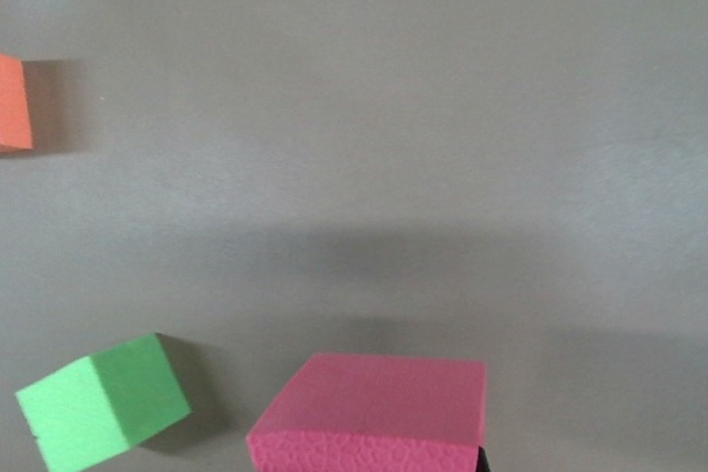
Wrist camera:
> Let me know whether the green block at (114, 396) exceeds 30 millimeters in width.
Yes
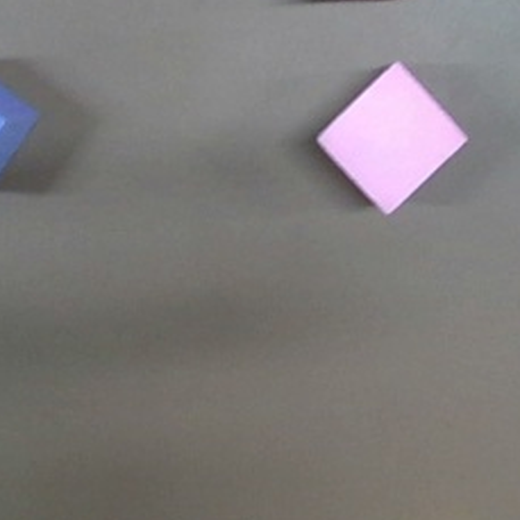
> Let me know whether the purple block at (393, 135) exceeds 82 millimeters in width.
No
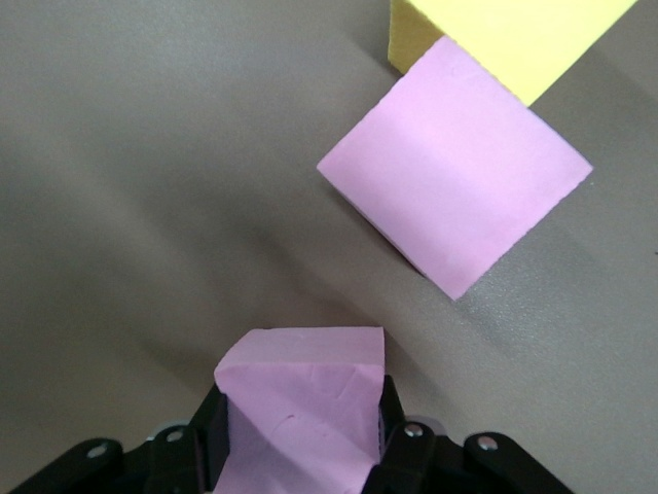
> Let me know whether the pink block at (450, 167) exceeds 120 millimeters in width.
No
